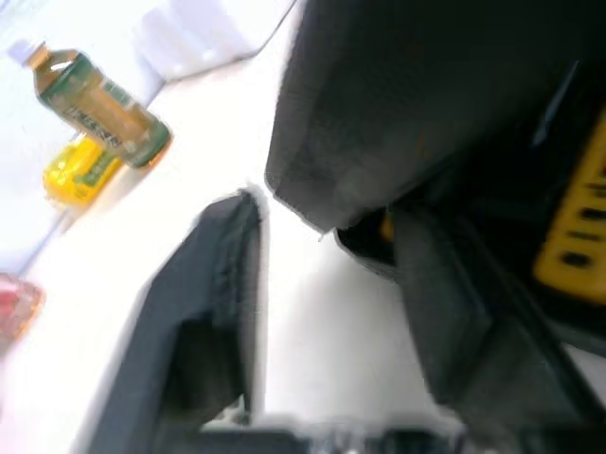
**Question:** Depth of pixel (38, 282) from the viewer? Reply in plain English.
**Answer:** 0.408 meters, roughly.

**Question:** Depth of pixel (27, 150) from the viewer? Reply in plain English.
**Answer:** 0.455 meters, roughly.

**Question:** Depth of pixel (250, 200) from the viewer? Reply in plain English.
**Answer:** 0.077 meters, roughly.

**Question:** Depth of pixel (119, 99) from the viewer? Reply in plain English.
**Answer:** 0.364 meters, roughly.

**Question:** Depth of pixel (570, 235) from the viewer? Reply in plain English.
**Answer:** 0.092 meters, roughly.

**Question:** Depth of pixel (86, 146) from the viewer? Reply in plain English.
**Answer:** 0.442 meters, roughly.

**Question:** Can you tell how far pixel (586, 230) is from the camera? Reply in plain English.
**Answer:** Roughly 0.090 meters.

